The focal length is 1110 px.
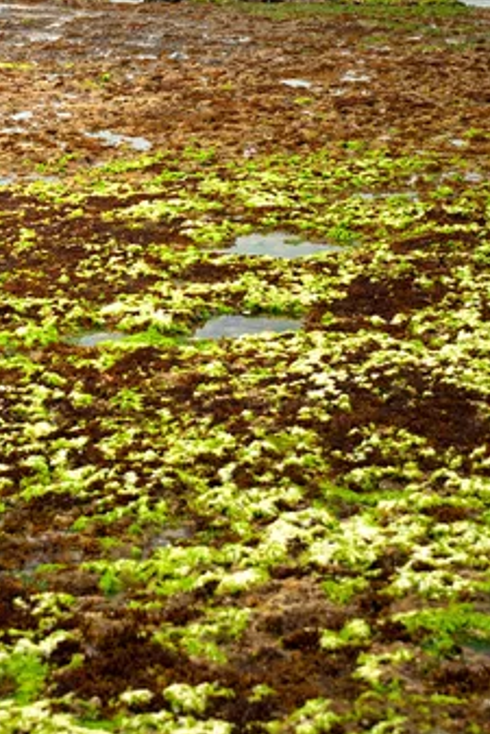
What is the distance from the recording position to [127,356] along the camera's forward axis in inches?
460

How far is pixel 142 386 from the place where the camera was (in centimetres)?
1107

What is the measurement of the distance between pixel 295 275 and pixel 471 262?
90.5 inches

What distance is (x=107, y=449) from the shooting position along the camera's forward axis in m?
9.83

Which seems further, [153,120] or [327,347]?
[153,120]

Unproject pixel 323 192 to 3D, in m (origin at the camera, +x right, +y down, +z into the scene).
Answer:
(1.25, -2.76, 17.57)

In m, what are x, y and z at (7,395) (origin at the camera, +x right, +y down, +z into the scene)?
(-2.29, 0.27, 10.69)

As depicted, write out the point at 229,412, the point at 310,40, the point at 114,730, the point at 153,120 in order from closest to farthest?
1. the point at 114,730
2. the point at 229,412
3. the point at 153,120
4. the point at 310,40

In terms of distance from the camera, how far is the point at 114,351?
11748 mm

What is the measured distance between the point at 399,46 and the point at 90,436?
79.5 ft

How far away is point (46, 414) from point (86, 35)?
86.6ft

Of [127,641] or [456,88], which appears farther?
[456,88]

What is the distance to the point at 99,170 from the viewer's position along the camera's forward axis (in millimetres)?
18661

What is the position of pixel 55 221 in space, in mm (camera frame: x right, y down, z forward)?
(-2740, -2104, 15891)

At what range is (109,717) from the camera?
22.4 ft

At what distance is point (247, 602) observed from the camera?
794 cm

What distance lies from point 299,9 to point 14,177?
23.8 m

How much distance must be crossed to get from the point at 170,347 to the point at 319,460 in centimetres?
281

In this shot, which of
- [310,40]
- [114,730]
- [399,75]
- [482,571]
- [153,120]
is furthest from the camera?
[310,40]

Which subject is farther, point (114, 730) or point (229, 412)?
point (229, 412)

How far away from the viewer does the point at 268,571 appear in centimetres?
828

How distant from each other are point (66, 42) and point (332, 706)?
1146 inches

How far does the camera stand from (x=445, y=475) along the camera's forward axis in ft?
31.3
